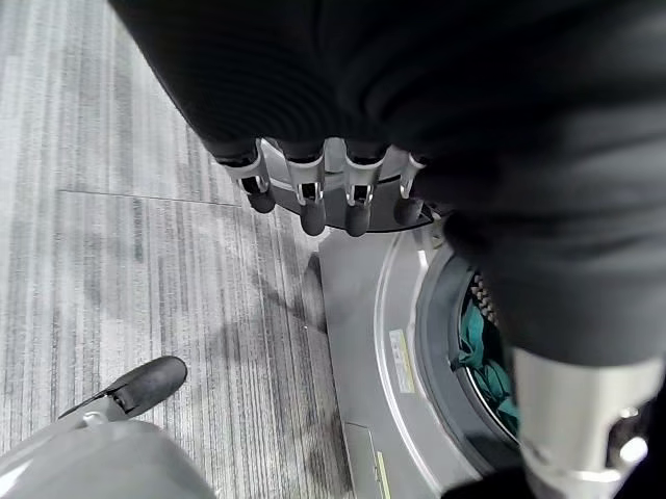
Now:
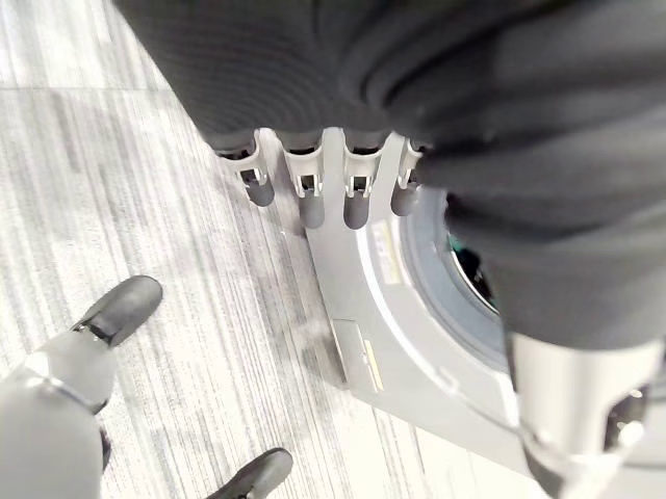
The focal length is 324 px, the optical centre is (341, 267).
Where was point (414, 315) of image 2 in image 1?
[428, 429]
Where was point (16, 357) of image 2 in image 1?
[40, 423]
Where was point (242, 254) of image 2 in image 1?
[266, 344]
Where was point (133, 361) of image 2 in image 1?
hidden
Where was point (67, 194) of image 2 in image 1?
[126, 280]
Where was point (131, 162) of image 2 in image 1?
[186, 257]
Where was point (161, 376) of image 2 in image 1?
hidden
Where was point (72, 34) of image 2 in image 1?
[161, 157]
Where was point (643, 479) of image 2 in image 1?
out of view
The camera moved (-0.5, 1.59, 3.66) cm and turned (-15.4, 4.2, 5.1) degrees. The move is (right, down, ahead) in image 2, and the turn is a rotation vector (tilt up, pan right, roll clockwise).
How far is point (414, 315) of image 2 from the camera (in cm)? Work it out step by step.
In image 1: (428, 429)
Lens distortion: small
With the camera's turn undone = (428, 429) rotated by (15.4, -4.2, -5.1) degrees = (406, 323)
Disparity in x = 406 - 414 = -8 px, too small to triangulate
Estimated depth: about 41.9 cm
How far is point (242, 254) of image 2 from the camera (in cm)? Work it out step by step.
In image 1: (266, 344)
Lens distortion: small
With the camera's turn undone = (266, 344) rotated by (15.4, -4.2, -5.1) degrees = (246, 263)
Disparity in y = 263 - 254 = 9 px, too small to triangulate
Estimated depth: about 53.5 cm
